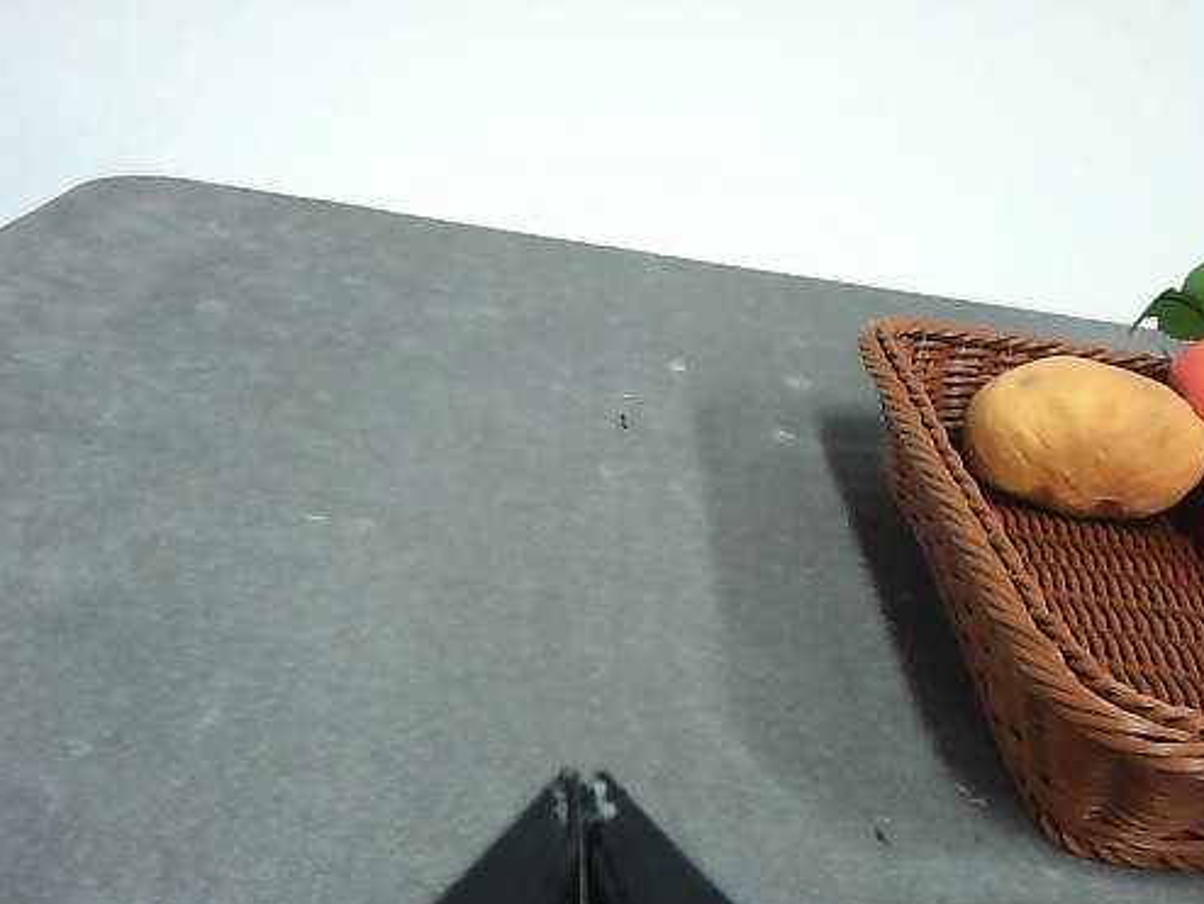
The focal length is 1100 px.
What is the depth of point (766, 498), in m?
0.46
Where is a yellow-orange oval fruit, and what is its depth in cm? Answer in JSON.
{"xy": [1078, 437], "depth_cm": 43.0}
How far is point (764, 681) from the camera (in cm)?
35.6
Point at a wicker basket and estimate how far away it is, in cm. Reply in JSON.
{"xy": [1168, 729], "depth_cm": 25.5}
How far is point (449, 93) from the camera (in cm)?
67.6
